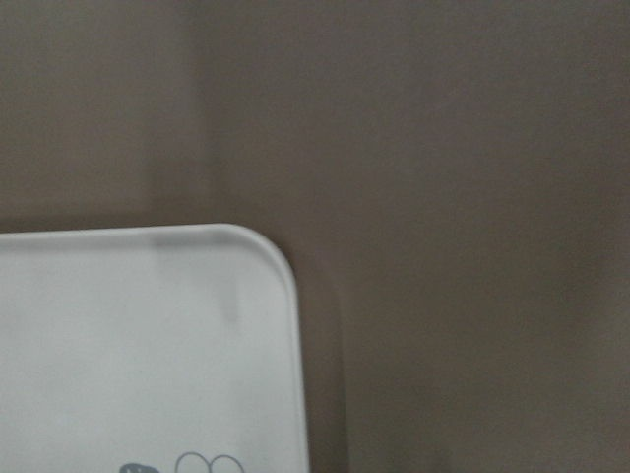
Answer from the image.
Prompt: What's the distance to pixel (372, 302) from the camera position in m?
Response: 0.200

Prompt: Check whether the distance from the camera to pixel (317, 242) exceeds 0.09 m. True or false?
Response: true

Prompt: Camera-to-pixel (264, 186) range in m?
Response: 0.205

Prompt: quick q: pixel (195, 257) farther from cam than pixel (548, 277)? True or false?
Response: true

